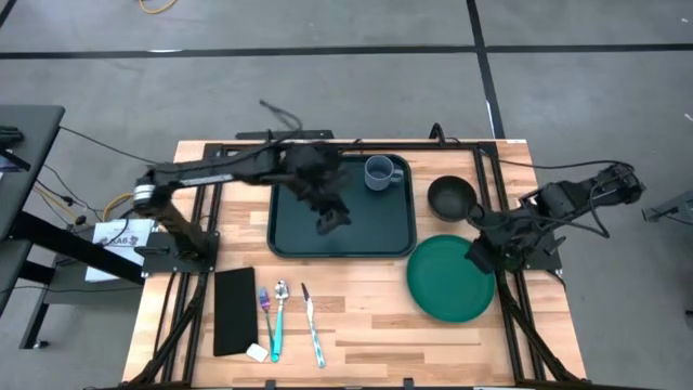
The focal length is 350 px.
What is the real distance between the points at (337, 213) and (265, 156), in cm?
18.1
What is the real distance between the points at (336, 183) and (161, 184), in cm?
32.5
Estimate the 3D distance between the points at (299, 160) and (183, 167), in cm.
21.3
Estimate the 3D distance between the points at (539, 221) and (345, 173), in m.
0.39
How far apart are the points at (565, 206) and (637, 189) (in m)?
0.22
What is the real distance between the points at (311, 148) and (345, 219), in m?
0.21
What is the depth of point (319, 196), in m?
0.72
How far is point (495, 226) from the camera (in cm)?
66.9
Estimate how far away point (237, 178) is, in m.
0.66
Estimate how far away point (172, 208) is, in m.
0.77
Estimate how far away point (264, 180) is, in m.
0.64
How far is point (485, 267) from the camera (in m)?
0.72
